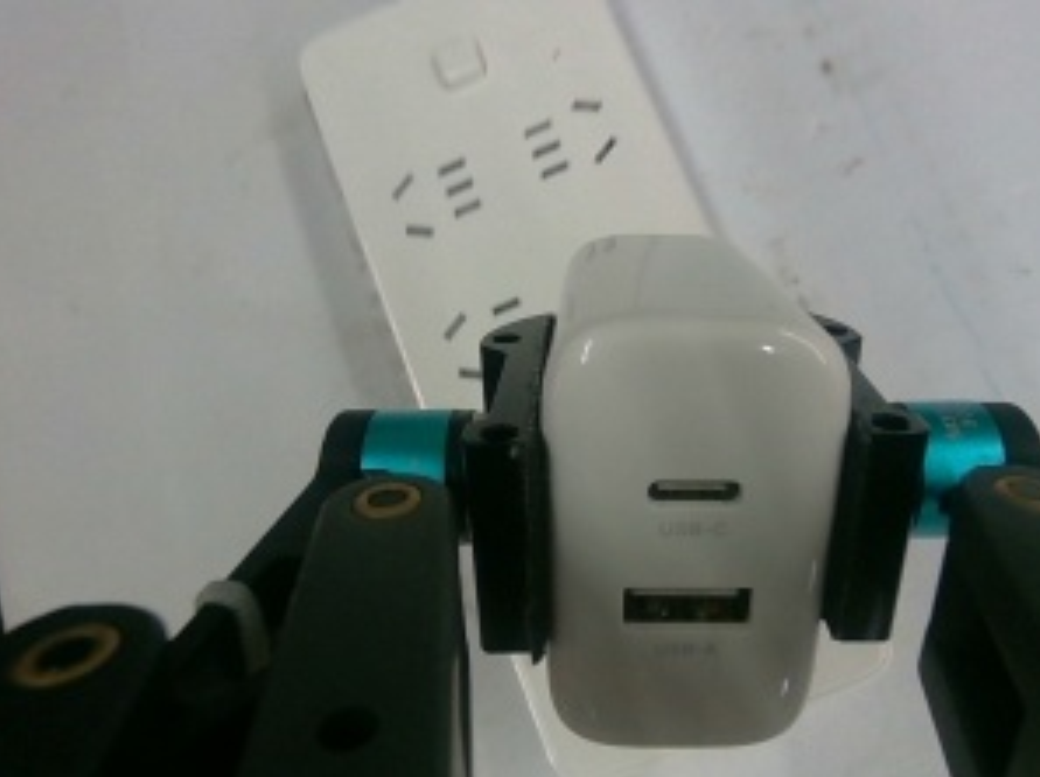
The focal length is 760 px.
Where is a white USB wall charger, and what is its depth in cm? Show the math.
Pixel: (698, 376)
Opposite edges: (555, 491), (835, 491)
Size in the image = 835 - 555 = 280 px
Real size ≈ 3.2 cm
Depth = focal length × real size / size in the image = 760 × 3.2 / 280 = 8.7 cm
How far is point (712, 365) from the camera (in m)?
0.08
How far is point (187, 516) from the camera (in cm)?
22.9
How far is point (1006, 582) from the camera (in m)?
0.07
